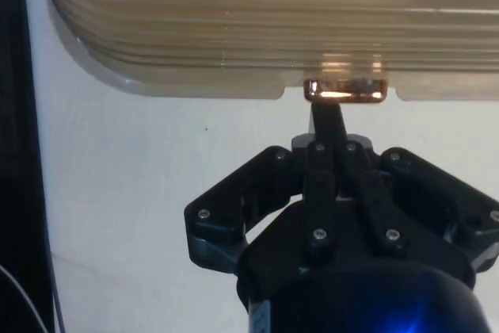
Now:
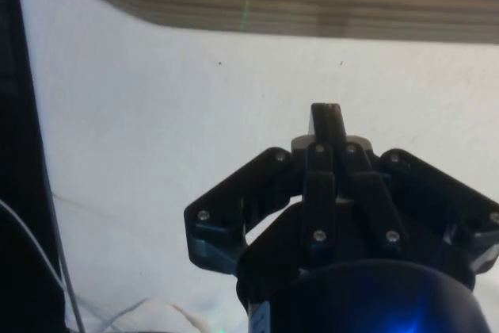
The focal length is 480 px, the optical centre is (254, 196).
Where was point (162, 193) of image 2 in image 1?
[155, 251]
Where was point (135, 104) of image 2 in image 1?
[132, 167]
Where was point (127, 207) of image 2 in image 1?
[122, 266]
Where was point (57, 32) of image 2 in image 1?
[65, 105]
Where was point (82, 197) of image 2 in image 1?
[80, 257]
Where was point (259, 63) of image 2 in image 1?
[241, 129]
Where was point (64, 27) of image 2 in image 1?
[71, 101]
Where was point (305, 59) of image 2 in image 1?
[280, 124]
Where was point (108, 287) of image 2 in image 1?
out of view
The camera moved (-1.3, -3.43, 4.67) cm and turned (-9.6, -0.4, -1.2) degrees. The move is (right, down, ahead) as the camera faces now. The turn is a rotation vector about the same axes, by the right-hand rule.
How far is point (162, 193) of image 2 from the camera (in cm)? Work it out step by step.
Same point in image 1: (155, 251)
Lens distortion: small
Without the rotation = (155, 251) rotated by (9.6, 0.4, 1.2) degrees = (159, 168)
Shift in y = 168 - 193 = -25 px
Pixels from centre = 168 - 196 = -28 px
Depth = (focal length * move down - pixels from centre * move ahead) / shift = (480 * (-3.43) - (-28) * 4.67) / (-25) = (-1646.4 - (-130.76)) / (-25) = -1515.64 / (-25) = 60.6 cm
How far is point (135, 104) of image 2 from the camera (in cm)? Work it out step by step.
Same point in image 1: (132, 167)
Lens distortion: small
Without the rotation = (132, 167) rotated by (9.6, 0.4, 1.2) degrees = (134, 82)
Shift in y = 82 - 104 = -22 px
Pixels from centre = 82 - 196 = -114 px
Depth = (focal length * move down - pixels from centre * move ahead) / shift = (480 * (-3.43) - (-114) * 4.67) / (-22) = (-1646.4 - (-532.38)) / (-22) = -1114.02 / (-22) = 50.6 cm
